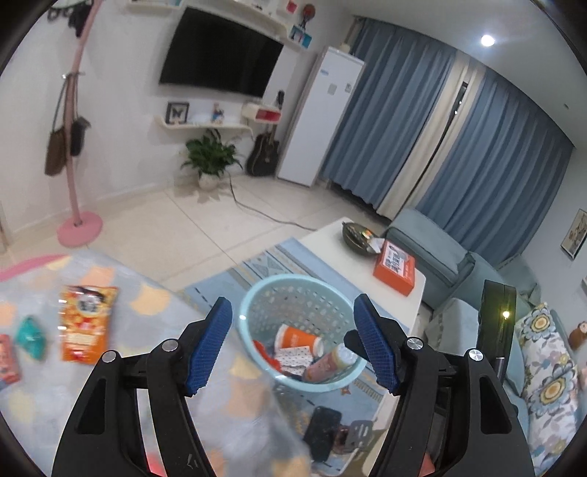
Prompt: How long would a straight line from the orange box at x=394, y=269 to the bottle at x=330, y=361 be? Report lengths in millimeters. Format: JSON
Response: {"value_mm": 779}

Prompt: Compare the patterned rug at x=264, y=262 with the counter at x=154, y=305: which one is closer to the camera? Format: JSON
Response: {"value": "counter"}

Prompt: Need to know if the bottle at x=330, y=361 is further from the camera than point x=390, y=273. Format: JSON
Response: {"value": false}

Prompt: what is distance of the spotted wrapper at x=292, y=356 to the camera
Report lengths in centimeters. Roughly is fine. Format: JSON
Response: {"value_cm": 48}

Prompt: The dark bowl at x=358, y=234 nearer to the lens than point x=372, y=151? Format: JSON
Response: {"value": true}

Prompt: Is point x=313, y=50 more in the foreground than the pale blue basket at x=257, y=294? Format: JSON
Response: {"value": false}

